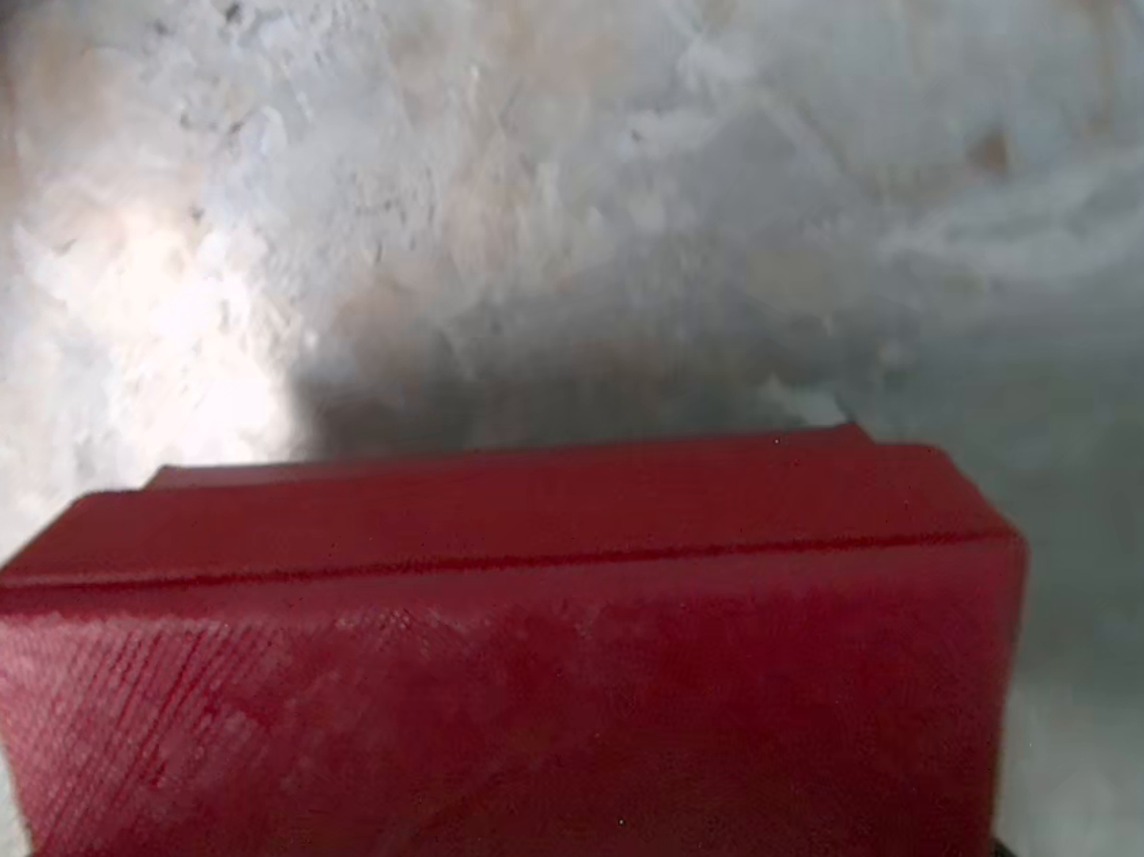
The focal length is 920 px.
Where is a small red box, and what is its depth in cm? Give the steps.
Location: (480, 739)
Opposite edges: (21, 806), (991, 806)
Apparent span = 991 - 21 = 970 px
True span ≈ 8.0 cm
Distance from the camera = focal length · true span / apparent span = 920 · 8.0 / 970 = 7.6 cm
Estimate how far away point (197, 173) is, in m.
0.113
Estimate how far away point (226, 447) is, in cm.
12.2
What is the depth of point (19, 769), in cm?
7.7
